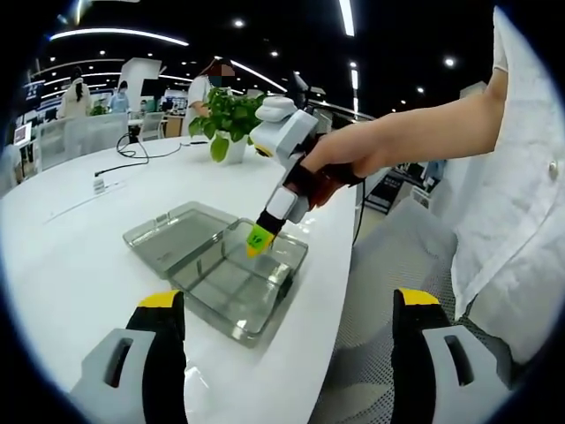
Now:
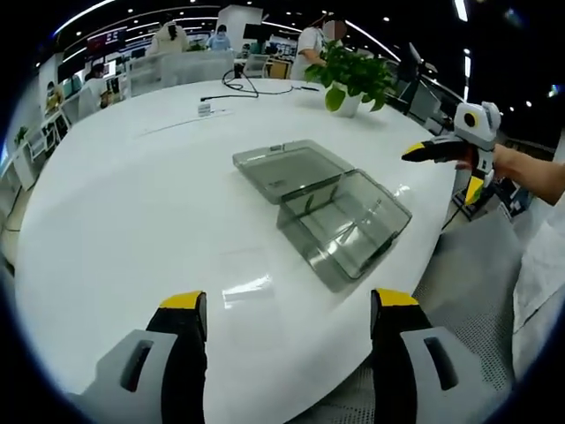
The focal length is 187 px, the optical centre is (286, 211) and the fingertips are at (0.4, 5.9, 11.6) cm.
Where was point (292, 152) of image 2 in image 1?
[179, 218]
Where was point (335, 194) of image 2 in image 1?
[225, 251]
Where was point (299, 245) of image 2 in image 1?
[199, 313]
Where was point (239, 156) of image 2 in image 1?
[128, 235]
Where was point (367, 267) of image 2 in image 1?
[273, 314]
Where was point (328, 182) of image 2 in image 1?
[212, 242]
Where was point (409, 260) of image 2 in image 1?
[324, 287]
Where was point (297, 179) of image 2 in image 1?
[184, 247]
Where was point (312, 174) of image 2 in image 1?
[200, 236]
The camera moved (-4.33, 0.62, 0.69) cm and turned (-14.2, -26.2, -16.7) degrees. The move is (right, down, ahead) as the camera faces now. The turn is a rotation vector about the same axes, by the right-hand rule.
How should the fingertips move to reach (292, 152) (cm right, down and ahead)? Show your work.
In image 1: (179, 218)
Lens distortion: too large to triangulate
Depth: about 31.9 cm
Right of the camera: about 1.0 cm
Down from the camera: about -10.4 cm
Offset = (right, down, depth) - fingertips = (1.0, -10.4, 31.9) - (0.4, 5.9, 11.6) = (0.6, -16.3, 20.3) cm
Between the fingers? no
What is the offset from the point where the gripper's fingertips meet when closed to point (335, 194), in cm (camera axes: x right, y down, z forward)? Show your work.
In image 1: (225, 251)
Lens distortion: too large to triangulate
Depth: about 28.5 cm
Right of the camera = (x - centre x) * depth / focal length = (335 - 286) * 28.5 / 187 = 7.5 cm
Down from the camera = (y - centre y) * depth / focal length = (194 - 211) * 28.5 / 187 = -2.6 cm
Offset = (right, down, depth) - fingertips = (7.5, -2.6, 28.5) - (0.4, 5.9, 11.6) = (7.1, -8.5, 16.9) cm
Between the fingers? no
